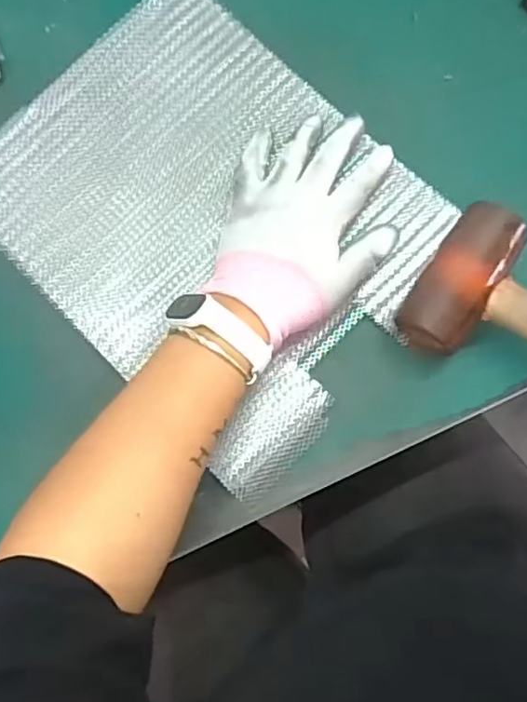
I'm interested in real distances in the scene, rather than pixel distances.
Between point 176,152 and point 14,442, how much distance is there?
1.086 feet

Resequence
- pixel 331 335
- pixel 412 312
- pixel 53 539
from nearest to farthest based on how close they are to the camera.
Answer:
pixel 53 539, pixel 412 312, pixel 331 335

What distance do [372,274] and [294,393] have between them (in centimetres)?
10.4

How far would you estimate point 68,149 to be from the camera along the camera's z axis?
1.545 feet

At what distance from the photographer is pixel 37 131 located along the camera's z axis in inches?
18.62

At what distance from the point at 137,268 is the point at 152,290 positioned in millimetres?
21

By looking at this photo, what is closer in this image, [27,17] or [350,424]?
[350,424]

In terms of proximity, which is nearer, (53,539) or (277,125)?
(53,539)

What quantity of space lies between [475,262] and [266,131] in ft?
0.586

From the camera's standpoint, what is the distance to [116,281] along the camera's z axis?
455 millimetres

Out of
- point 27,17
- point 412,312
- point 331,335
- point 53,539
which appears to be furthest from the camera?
point 27,17

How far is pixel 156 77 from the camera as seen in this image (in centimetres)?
47.4

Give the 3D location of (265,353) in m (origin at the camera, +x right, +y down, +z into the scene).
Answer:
(0.001, 0.002, 0.387)

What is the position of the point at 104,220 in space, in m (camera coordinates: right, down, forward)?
(-0.122, -0.100, 0.464)

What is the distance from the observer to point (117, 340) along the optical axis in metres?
0.445

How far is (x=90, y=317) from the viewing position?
451 mm

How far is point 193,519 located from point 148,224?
222 mm

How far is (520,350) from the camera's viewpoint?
43.1cm

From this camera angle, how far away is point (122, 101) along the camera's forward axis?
0.474 meters

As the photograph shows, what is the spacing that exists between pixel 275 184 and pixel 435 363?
0.175 meters

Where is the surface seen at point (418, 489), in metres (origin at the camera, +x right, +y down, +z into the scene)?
(0.140, 0.125, 0.541)

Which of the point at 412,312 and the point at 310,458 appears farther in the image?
the point at 310,458

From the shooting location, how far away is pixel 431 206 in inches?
17.55
